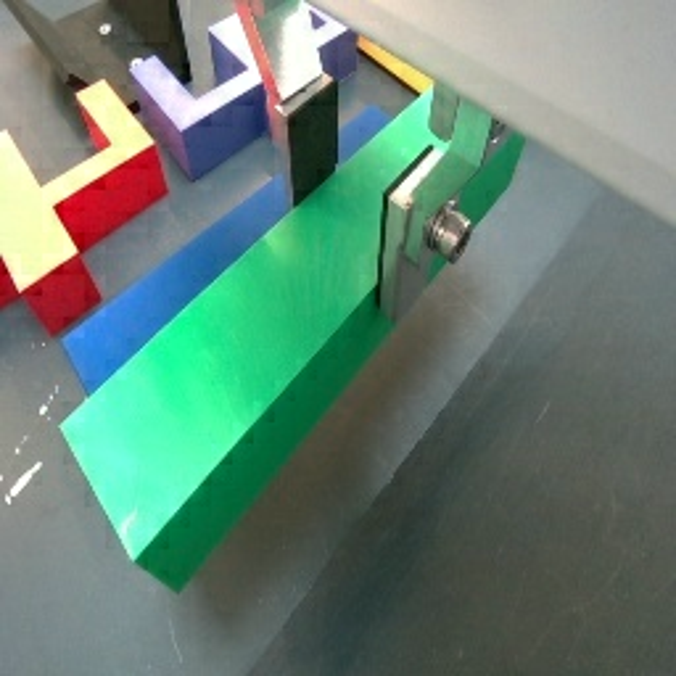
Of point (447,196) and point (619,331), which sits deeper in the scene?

point (619,331)

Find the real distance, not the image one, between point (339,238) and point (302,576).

4.2 inches

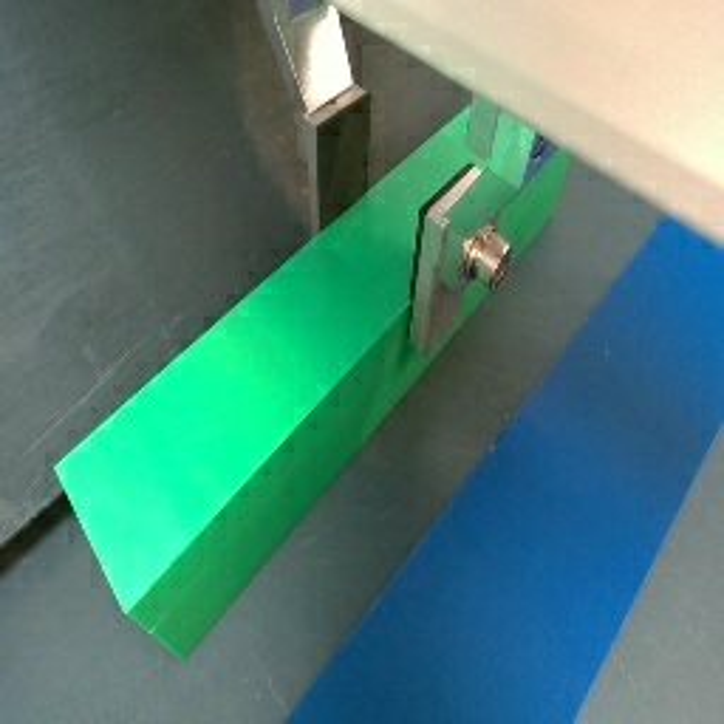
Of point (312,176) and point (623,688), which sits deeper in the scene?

point (312,176)

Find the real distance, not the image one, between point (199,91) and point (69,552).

4.8 inches

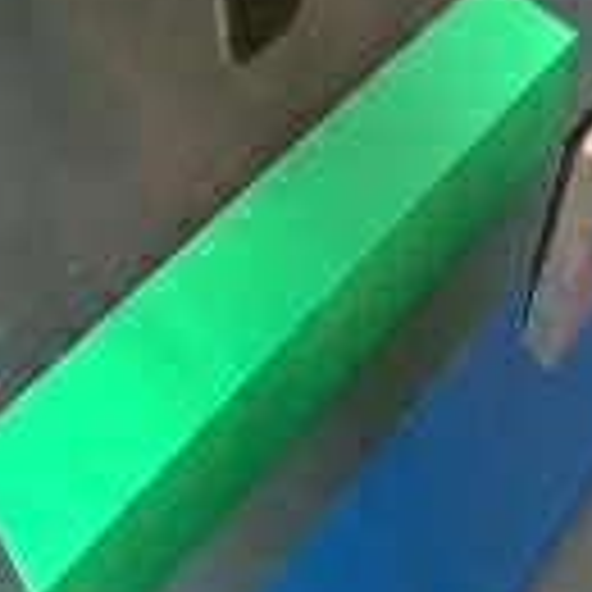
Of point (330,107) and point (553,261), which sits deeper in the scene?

point (330,107)

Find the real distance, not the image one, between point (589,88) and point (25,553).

8.9 inches

